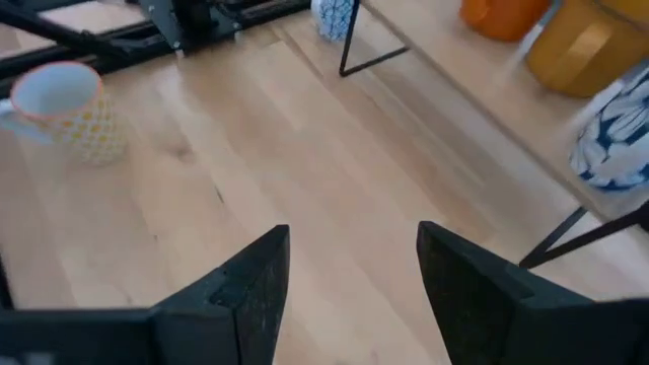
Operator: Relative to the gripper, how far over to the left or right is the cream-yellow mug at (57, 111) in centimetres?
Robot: 30.8 to the left
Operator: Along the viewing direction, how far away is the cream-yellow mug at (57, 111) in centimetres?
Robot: 35.9
